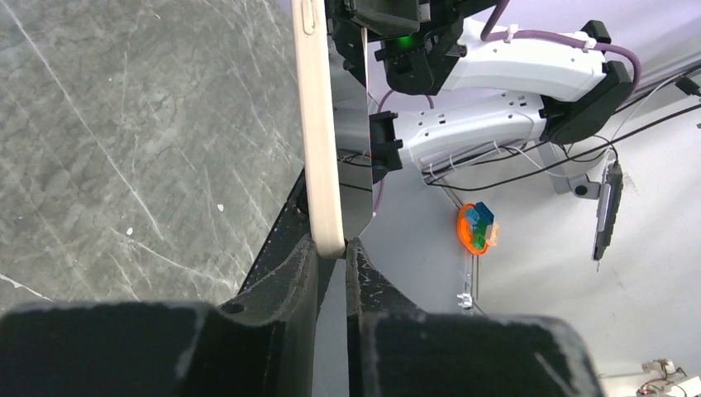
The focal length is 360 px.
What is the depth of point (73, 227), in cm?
31.7
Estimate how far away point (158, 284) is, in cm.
35.5
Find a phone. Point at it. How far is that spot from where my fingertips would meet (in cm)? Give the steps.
Where the fingertips would meet: at (334, 242), depth ≈ 14.9 cm
Phone: at (325, 136), depth ≈ 12.7 cm
Forward = object depth - fingertip depth = 12.7 - 14.9 = -2.2 cm
Right of the fingertips ≈ -0.3 cm
Down from the fingertips ≈ -4.0 cm
Straight-line distance = √(forward² + right² + down²) = √((-2.2)² + (-0.3)² + (-4.0)²) = 4.6 cm
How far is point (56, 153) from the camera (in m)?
0.326
